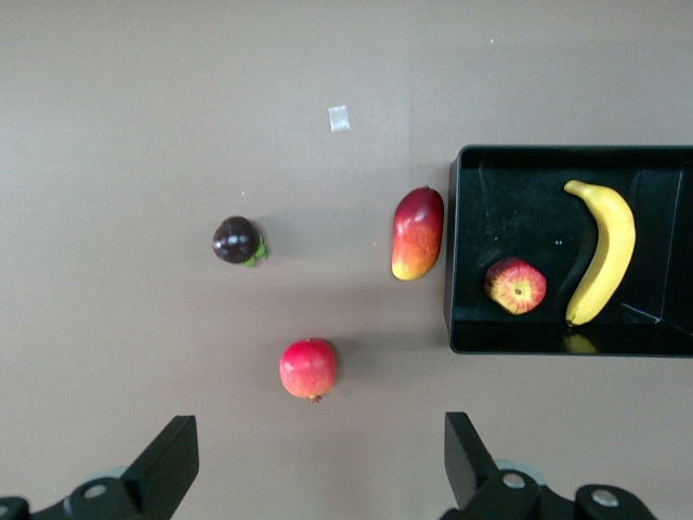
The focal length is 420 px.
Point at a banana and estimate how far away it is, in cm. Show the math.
Location: (602, 249)
Opposite edges: (599, 185), (600, 311)
Size in pixels = √((600 - 599)² + (311 - 185)²) = 126 px
Real size ≈ 16.4 cm
Depth = focal length · real size / size in pixels = 420 · 16.4 / 126 = 54.7 cm
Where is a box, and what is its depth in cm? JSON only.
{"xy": [465, 261], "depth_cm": 57.8}
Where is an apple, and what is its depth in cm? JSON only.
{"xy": [517, 287], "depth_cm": 51.7}
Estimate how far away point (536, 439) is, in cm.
62.0
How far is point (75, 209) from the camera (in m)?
0.590
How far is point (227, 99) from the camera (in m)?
0.552
